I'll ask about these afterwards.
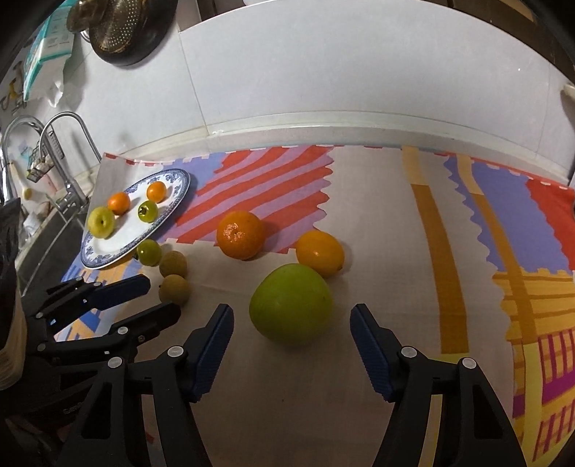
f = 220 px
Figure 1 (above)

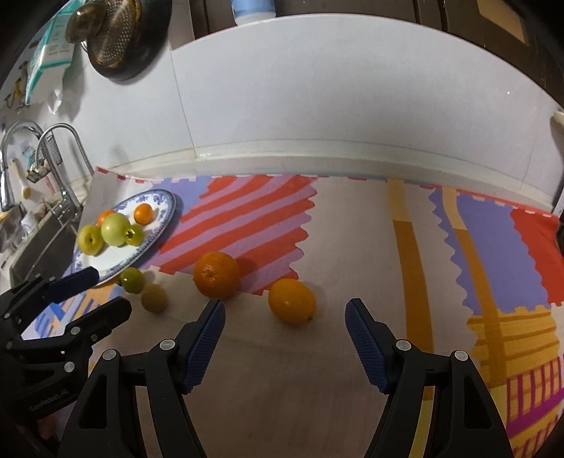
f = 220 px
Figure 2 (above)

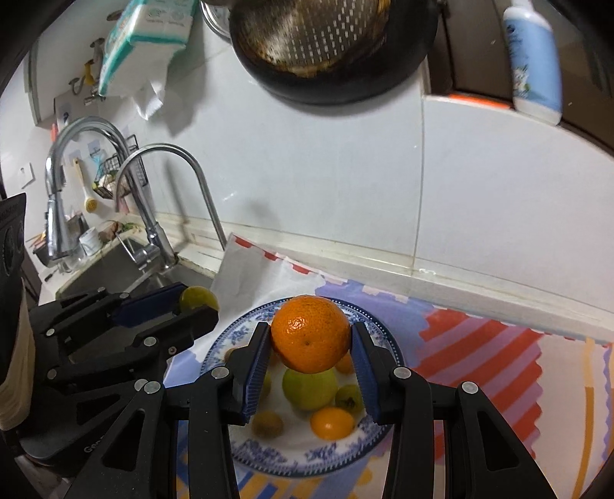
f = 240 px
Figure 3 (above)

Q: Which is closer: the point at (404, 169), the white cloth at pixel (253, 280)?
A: The point at (404, 169).
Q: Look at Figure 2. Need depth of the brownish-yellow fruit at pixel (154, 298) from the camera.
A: Approx. 16.7cm.
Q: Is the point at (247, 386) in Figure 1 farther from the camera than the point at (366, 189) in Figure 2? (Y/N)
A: N.
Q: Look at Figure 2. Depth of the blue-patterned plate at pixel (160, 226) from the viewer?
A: Approx. 25.7cm.
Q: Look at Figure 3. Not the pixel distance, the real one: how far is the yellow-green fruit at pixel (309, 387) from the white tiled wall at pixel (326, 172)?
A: Approx. 23.0cm.
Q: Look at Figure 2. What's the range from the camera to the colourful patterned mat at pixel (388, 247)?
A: Approx. 20.8cm.
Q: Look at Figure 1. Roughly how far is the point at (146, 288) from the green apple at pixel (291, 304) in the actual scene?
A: Approx. 13.5cm.
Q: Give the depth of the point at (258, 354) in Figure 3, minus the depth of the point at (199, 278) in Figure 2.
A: -7.8cm.
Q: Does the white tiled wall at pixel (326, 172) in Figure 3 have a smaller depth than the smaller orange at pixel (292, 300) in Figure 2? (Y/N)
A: N.
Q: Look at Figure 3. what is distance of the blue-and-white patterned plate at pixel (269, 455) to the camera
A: Approx. 15.6cm.
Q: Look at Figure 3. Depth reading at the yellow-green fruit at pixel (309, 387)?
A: Approx. 18.1cm.
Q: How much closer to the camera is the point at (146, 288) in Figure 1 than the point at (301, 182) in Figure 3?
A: 13.1cm.
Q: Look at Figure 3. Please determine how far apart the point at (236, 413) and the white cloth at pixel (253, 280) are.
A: Approx. 27.3cm.
